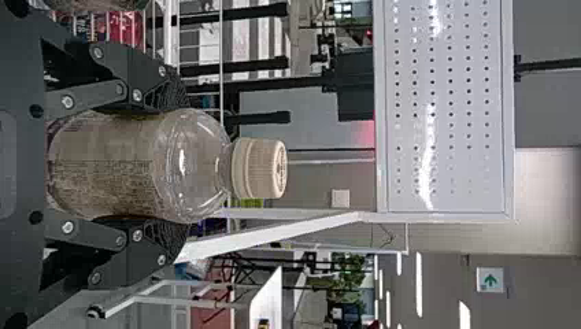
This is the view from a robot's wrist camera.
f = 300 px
### How far would I have to move to get from the spot at pixel (x=533, y=303) to the spot at pixel (x=421, y=195) in a straight line?
A. 51 inches
B. 109 inches
C. 236 inches
B

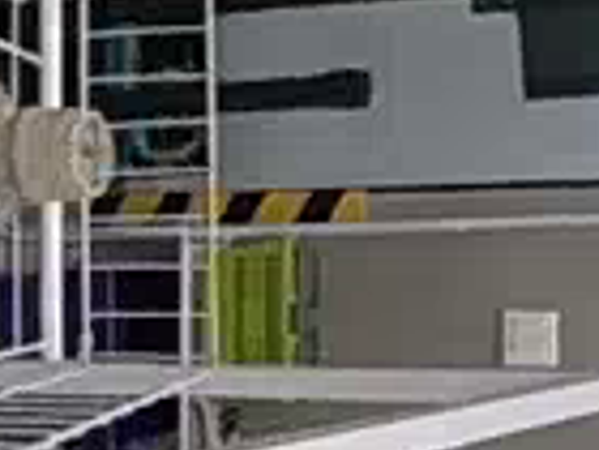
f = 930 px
### How far would I have to move to get from the spot at pixel (x=352, y=122) to the spot at pixel (x=361, y=212) in a straight line?
A. 9 inches
B. 4 inches
A

